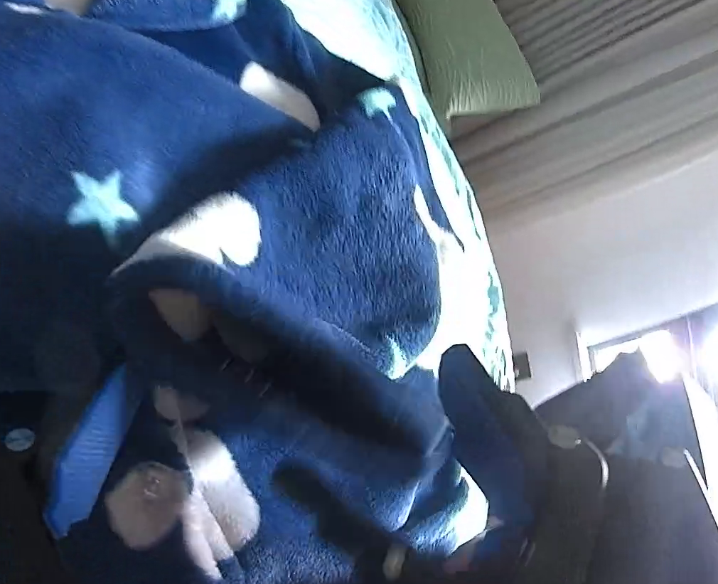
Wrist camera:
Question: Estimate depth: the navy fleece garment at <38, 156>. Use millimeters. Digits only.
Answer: 101

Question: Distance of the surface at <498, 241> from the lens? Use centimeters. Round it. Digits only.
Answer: 123

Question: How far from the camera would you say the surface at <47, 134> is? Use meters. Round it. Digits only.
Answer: 0.10

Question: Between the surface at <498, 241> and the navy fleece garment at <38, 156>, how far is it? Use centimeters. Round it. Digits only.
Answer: 124

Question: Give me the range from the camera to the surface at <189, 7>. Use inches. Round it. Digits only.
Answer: 7

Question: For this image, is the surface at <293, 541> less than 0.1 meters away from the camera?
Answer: No

